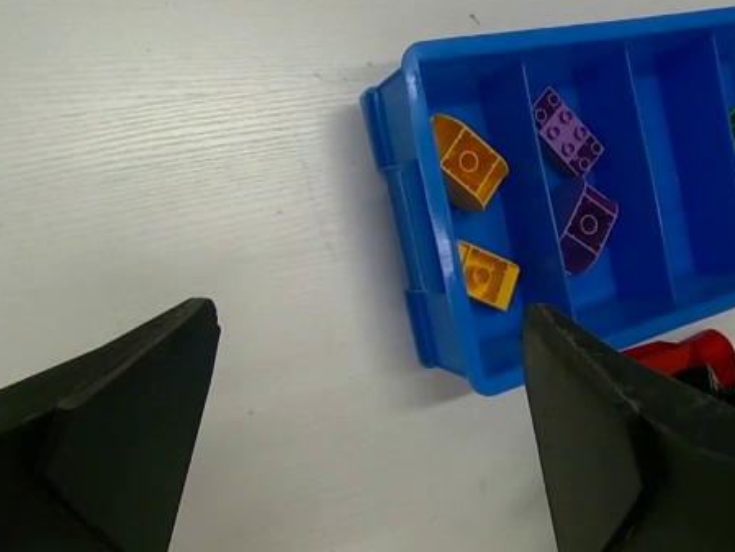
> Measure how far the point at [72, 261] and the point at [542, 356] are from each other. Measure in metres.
The distance is about 0.313 metres.
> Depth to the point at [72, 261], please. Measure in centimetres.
Depth: 36.7 centimetres.
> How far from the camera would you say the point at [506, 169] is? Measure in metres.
Close to 0.411 metres.
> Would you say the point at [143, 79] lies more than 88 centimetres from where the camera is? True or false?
False
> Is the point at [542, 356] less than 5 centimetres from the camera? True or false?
False
